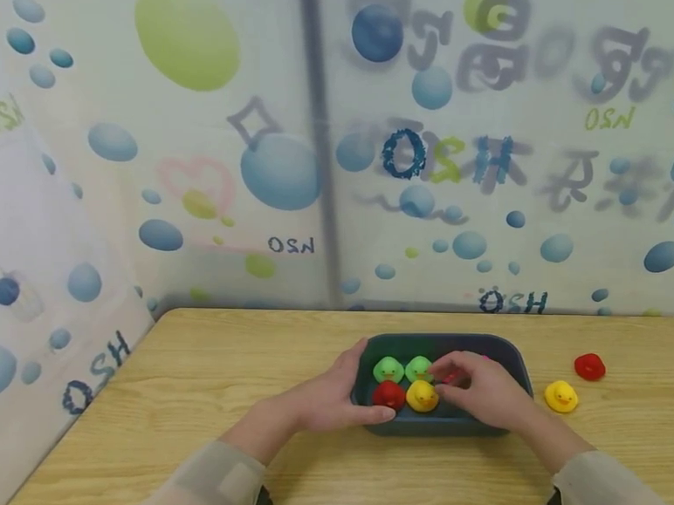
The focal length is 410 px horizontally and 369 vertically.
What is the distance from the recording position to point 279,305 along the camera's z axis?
834mm

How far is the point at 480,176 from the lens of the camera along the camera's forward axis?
2.044 ft

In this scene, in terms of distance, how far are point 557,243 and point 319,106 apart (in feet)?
1.475

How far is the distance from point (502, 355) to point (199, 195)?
21.27 inches

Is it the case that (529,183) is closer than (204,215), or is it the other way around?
(529,183)

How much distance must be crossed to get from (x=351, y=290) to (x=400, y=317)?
11.0cm

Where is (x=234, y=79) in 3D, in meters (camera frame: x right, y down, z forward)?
(-0.131, -0.252, 0.591)

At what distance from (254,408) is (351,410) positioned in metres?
0.110

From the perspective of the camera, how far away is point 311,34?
542 mm

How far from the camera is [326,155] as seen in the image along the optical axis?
2.063 feet

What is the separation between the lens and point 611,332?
2.169ft

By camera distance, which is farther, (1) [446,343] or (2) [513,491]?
(1) [446,343]

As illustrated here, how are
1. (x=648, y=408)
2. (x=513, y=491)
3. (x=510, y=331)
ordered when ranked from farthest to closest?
(x=510, y=331) > (x=648, y=408) > (x=513, y=491)

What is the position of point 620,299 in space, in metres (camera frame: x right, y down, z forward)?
(0.519, 0.096, 0.682)

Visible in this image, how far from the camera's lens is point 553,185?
0.607 metres

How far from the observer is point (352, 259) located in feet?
2.453

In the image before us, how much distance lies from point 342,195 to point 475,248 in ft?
0.823

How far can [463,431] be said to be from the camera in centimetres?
54.1

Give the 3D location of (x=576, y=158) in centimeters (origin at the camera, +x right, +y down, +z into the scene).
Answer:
(36.2, -16.2, 57.9)

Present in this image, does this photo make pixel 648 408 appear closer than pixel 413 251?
Yes

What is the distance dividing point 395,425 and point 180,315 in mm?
463

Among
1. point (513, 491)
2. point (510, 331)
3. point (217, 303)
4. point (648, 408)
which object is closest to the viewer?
point (513, 491)

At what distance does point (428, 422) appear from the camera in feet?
1.814
